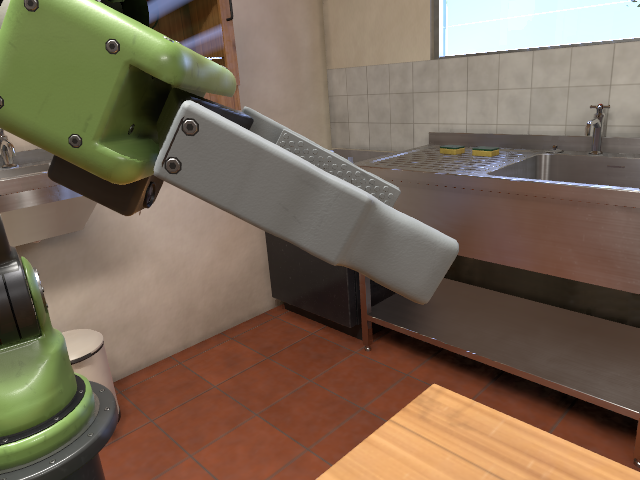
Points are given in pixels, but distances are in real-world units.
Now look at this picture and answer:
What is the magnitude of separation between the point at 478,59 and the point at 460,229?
2.941 feet

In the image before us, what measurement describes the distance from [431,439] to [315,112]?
2.55m

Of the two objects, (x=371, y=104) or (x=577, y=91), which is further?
(x=371, y=104)

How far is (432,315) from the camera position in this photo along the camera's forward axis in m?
2.25

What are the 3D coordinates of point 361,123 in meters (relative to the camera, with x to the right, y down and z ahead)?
(0.234, -0.656, 2.801)

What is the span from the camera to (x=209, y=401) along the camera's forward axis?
6.870 ft

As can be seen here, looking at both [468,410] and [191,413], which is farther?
[191,413]

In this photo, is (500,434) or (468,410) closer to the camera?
(500,434)

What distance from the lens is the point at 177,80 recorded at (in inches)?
5.90

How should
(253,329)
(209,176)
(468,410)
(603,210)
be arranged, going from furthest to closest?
(253,329) → (603,210) → (468,410) → (209,176)

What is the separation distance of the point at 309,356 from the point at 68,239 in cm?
117.7

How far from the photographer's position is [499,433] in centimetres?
51.0

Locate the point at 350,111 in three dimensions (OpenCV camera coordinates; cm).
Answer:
(17.4, -73.2, 283.5)

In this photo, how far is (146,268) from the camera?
7.555 feet

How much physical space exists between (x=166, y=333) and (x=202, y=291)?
0.880 ft

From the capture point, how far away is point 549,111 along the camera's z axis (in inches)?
81.45

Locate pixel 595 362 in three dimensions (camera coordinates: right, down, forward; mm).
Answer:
(1005, 447, 1816)

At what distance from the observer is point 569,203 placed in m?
1.51

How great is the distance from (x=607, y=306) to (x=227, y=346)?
1758mm

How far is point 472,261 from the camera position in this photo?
2529mm

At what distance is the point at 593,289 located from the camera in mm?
2137

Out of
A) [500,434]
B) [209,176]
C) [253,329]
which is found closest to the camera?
[209,176]
